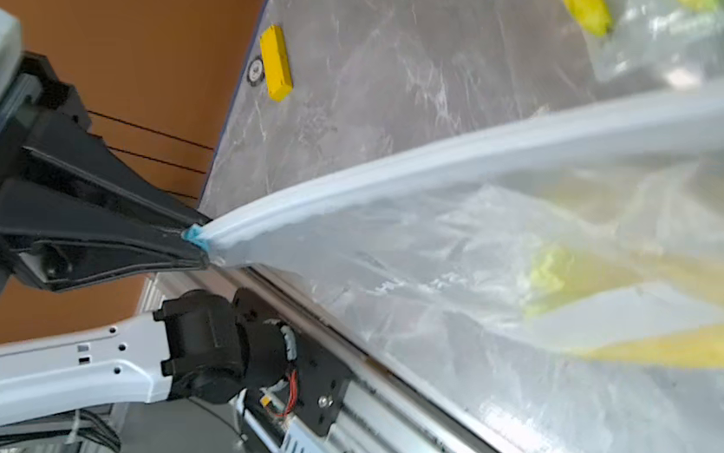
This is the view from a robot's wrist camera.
- farther from viewpoint the point at (218, 86) vs the point at (133, 329): The point at (218, 86).
- 3D distance between the point at (335, 318) and the point at (122, 245): 385mm.
- the point at (122, 245) z distance from camera: 243mm.
- depth separation the point at (652, 433) to the point at (335, 318): 214mm.
